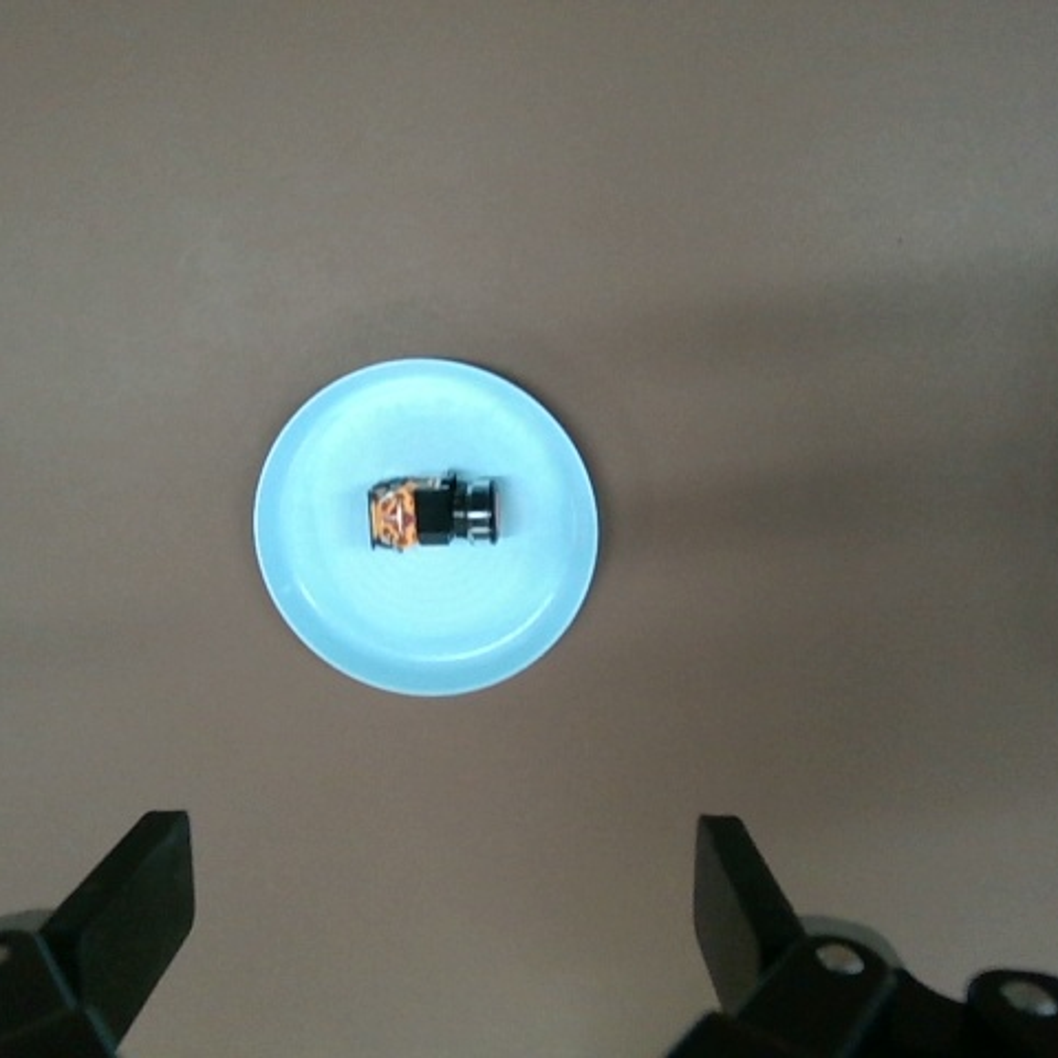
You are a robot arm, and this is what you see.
Operator: Looking at the picture, what's the actual width of the light blue plate? Round it.
Robot: 19 cm
Operator: Camera distance of the light blue plate? Round it.
Robot: 49 cm
